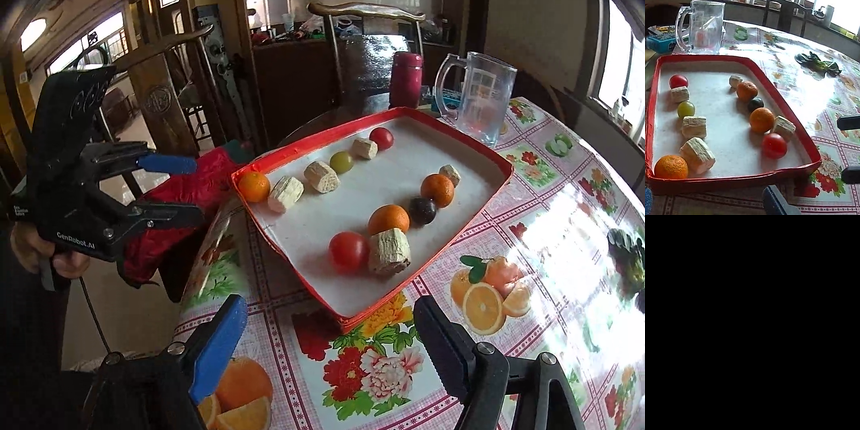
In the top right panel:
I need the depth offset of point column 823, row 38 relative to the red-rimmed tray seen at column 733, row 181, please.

154.6 centimeters

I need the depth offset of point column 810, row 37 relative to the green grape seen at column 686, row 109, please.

145.2 centimeters

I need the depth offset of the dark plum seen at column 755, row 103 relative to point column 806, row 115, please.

-5.2 centimeters

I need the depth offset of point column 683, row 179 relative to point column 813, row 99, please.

-24.9 centimeters

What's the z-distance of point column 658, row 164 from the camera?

15.2 centimeters

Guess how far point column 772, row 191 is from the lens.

10.3 centimeters

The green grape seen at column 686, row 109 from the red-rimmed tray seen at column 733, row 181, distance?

12.6 centimeters

